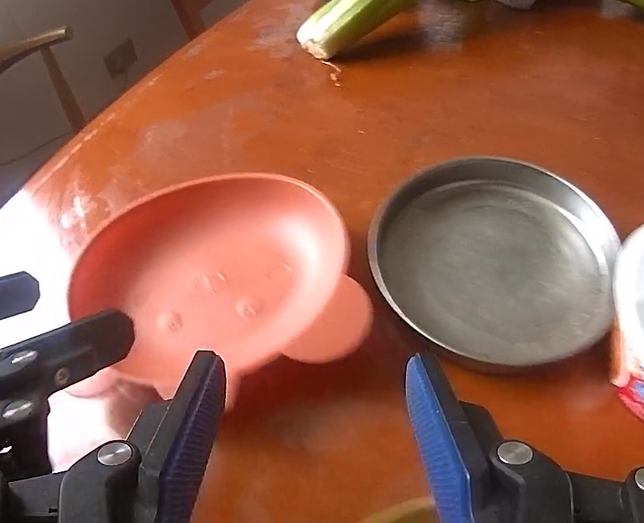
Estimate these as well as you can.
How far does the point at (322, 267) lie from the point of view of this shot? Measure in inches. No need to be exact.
9 in
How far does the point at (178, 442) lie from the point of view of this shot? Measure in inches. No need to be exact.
3 in
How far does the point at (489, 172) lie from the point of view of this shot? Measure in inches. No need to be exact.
11 in
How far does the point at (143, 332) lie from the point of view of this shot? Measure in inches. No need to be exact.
9 in
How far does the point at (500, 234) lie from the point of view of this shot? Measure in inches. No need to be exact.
10 in
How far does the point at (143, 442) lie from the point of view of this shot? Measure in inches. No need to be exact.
3 in
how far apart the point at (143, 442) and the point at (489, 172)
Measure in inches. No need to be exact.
10 in
